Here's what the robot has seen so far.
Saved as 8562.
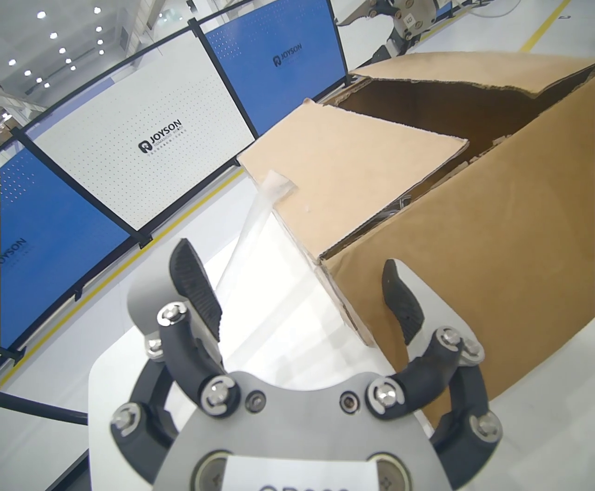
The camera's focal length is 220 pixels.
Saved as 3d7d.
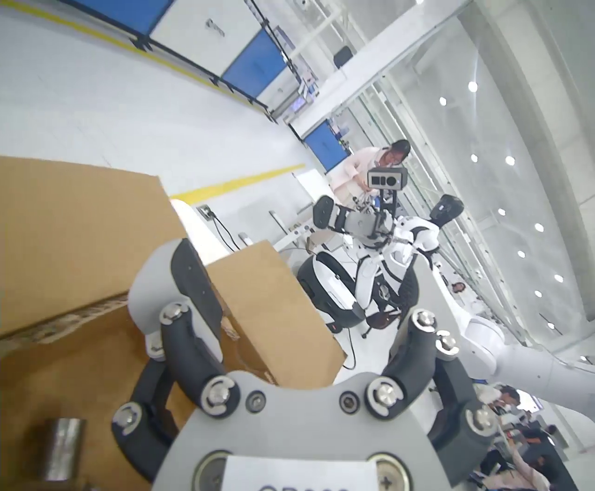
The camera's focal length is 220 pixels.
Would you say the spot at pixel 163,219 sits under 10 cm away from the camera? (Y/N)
N

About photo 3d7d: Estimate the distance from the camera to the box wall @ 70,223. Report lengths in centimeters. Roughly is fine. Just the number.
16

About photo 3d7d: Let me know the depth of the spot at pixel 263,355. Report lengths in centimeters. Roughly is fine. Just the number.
24

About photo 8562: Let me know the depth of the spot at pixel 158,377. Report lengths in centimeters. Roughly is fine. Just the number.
8

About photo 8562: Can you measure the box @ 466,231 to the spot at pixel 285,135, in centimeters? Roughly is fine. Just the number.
21

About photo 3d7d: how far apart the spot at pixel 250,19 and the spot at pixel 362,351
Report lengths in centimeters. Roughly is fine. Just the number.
403

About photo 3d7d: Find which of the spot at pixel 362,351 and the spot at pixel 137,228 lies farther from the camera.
spot at pixel 362,351

